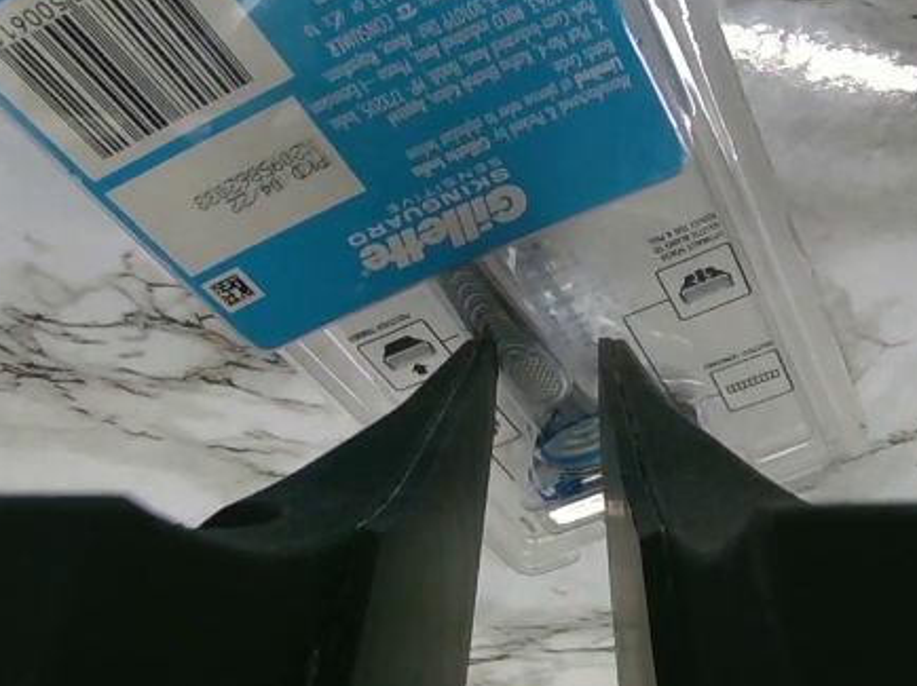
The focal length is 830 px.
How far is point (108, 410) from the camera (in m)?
0.17
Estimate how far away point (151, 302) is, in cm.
15.9
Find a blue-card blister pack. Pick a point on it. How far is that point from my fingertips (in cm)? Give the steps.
Where the fingertips would meet: pixel (544, 359), depth ≈ 14.9 cm
Blue-card blister pack: pixel (351, 13), depth ≈ 10.7 cm
Forward = object depth - fingertip depth = 10.7 - 14.9 = -4.2 cm
Right of the fingertips ≈ -2.3 cm
Down from the fingertips ≈ -5.0 cm
Total distance = sqrt(forward^2 + right^2 + down^2) = sqrt((-4.2)^2 + (-2.3)^2 + (-5.0)^2) = 6.9 cm
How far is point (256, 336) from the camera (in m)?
0.14
